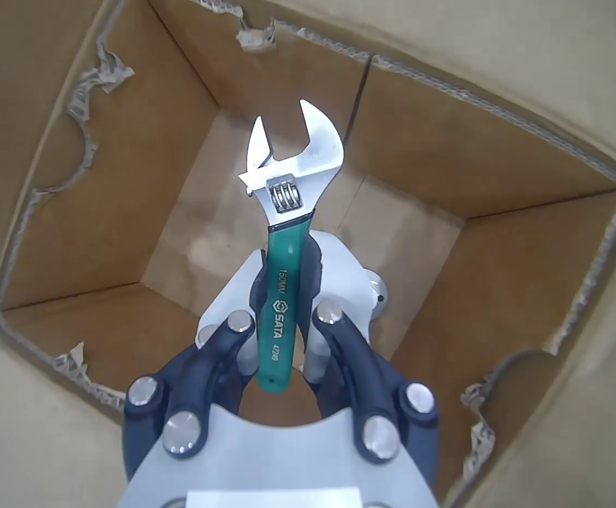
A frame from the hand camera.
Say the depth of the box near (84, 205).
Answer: 0.180 metres.
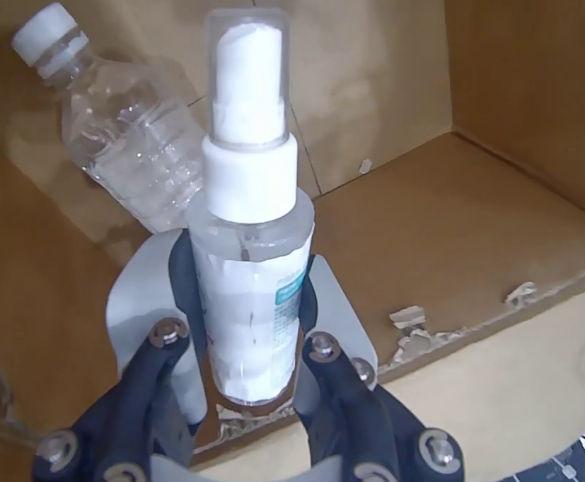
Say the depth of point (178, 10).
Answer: 0.181 metres.
